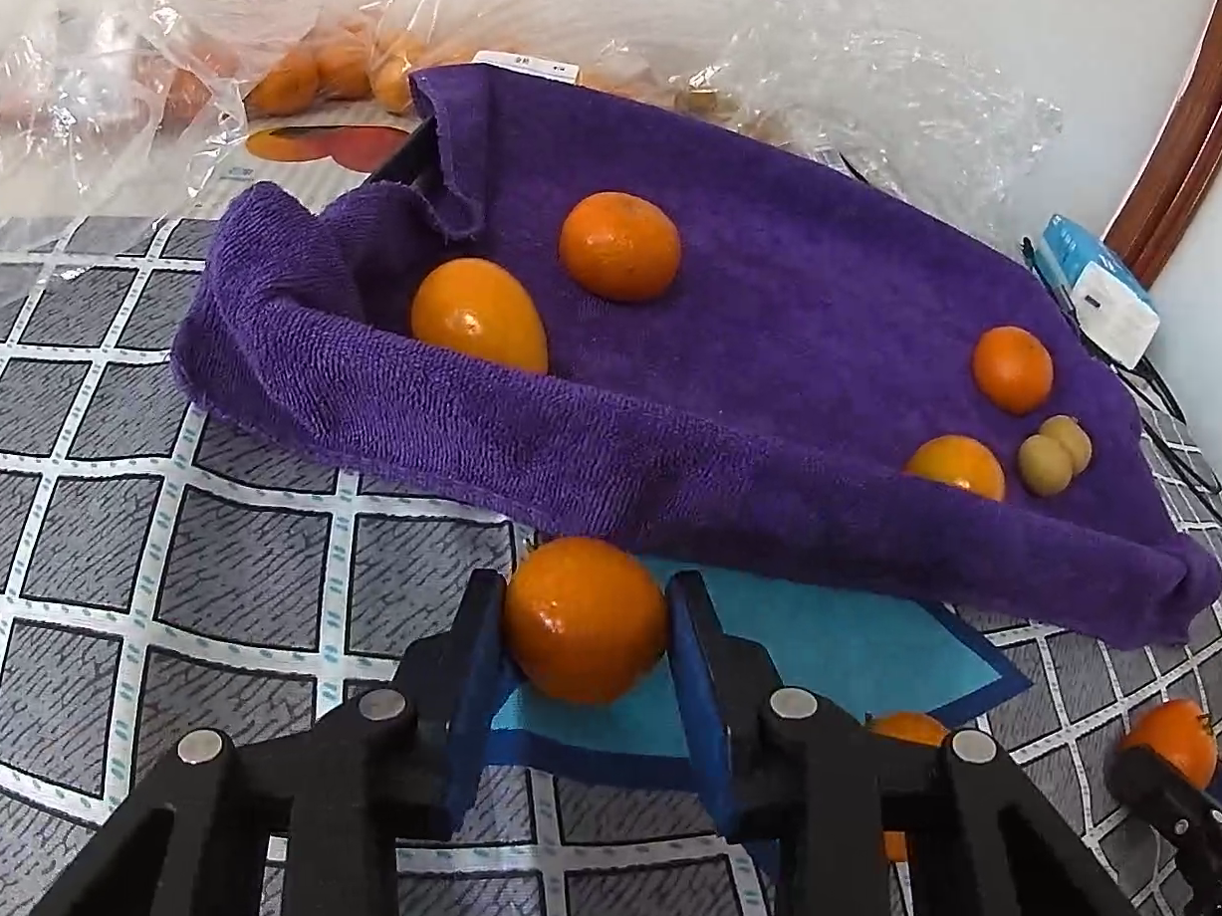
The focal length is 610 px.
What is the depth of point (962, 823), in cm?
4.9
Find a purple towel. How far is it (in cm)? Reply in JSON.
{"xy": [652, 453], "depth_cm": 12.6}
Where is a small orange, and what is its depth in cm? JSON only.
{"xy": [586, 614], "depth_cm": 10.3}
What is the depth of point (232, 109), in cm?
15.7
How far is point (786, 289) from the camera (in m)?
0.238
